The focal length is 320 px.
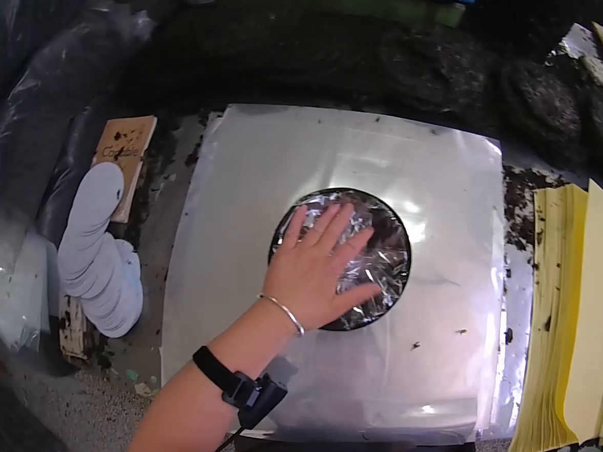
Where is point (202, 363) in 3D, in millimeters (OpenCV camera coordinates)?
(-108, 134, 290)

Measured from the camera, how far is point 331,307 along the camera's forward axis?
1.140 feet

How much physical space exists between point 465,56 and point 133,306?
70.2cm

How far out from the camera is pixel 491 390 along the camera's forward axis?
37.5 cm

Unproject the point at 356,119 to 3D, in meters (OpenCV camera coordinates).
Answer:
(0.084, -0.177, 0.497)

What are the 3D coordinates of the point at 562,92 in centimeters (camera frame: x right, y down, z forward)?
(51.7, -30.0, 44.6)

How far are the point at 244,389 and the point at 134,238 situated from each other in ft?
1.14

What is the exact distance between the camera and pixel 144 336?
18.04 inches

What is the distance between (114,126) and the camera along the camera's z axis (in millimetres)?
547

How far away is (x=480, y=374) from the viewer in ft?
1.25

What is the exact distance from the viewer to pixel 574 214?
40.5cm

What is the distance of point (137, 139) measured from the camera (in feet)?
1.75

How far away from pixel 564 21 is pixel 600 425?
914 millimetres

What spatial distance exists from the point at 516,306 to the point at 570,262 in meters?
0.14

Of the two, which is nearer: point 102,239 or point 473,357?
point 473,357

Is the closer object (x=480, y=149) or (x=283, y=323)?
(x=283, y=323)

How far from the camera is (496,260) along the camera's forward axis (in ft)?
1.42

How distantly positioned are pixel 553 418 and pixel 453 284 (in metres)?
0.31

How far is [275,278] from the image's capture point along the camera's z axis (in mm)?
357

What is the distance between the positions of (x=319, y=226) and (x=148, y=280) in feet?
1.00
